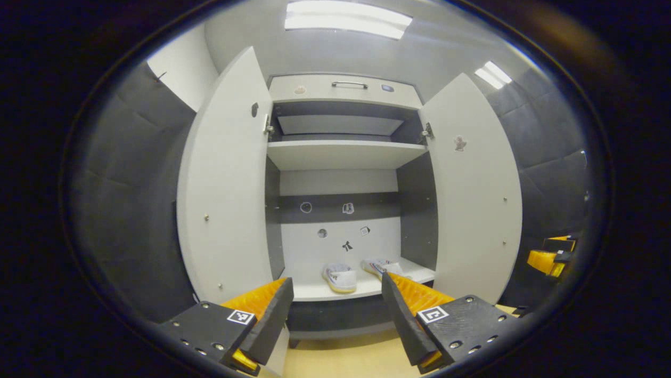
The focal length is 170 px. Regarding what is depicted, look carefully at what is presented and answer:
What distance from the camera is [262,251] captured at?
0.369 m

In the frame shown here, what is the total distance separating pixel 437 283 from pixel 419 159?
1.674 ft

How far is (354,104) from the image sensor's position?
1.690ft

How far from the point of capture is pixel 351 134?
762mm

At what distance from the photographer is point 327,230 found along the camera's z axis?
687 millimetres

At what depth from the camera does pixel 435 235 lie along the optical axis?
48.2cm

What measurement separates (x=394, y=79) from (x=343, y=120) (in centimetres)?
30.9

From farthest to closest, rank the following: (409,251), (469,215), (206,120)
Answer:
(409,251), (469,215), (206,120)

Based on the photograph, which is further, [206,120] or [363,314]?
[363,314]

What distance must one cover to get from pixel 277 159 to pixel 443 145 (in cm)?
55.1

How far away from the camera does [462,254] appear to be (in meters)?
0.342

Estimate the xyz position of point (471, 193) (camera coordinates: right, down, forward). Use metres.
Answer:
(0.353, 0.010, 0.340)

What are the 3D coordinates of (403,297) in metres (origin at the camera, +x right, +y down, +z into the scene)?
(0.052, 0.093, 0.098)

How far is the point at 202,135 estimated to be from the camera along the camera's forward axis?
156 mm

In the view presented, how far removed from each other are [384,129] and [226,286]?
82.3 cm

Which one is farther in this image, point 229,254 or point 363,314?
point 363,314

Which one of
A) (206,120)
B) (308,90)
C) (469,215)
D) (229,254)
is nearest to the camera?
(206,120)

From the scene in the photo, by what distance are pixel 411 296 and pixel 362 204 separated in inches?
25.16

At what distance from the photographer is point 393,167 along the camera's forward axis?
738 mm

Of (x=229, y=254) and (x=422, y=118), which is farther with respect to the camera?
(x=422, y=118)

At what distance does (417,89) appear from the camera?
1.774 ft

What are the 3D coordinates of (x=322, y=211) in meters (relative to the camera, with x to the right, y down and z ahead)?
(-0.054, 0.107, 0.694)

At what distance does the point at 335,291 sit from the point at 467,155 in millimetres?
566
